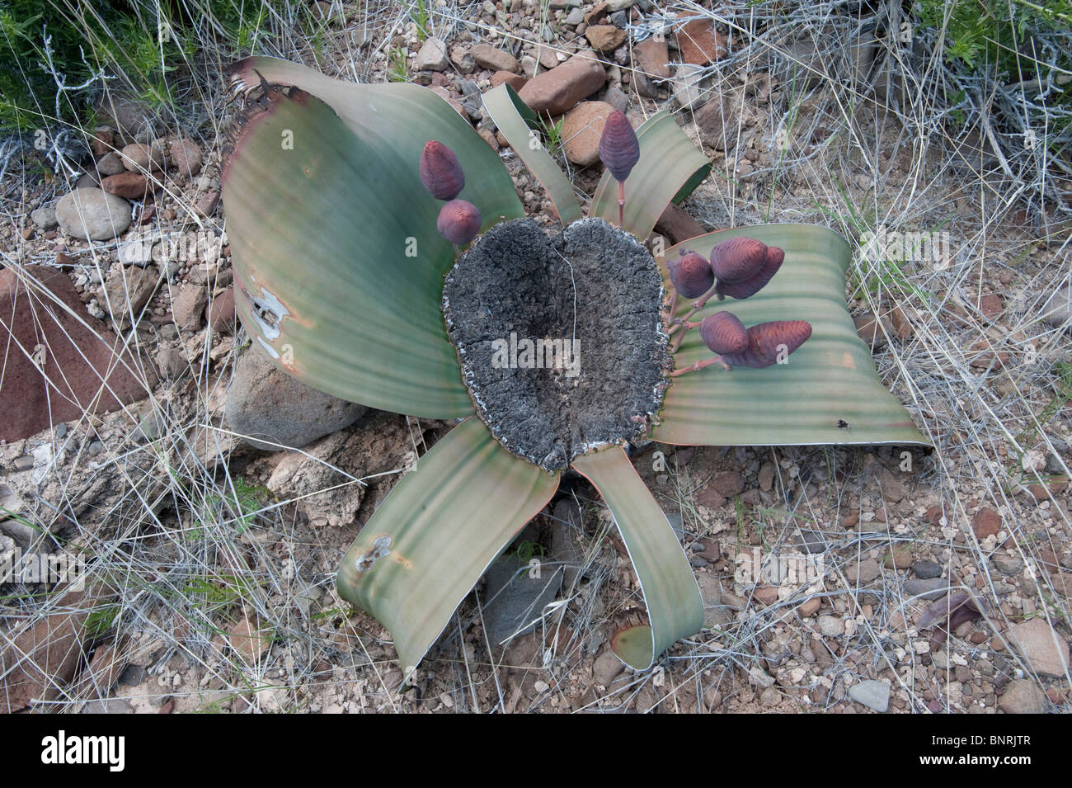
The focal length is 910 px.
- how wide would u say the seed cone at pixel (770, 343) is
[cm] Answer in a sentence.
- The seed cone at pixel (770, 343) is roughly 2.7 cm across.
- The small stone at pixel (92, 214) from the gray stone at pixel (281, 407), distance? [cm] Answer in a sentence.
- In the real scene, the small stone at pixel (92, 214) and the gray stone at pixel (281, 407) are separated by 28.1 cm, point to point.
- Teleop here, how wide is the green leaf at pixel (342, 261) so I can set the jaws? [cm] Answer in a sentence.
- Width-wise, the green leaf at pixel (342, 261) comes in at 23.8 cm.
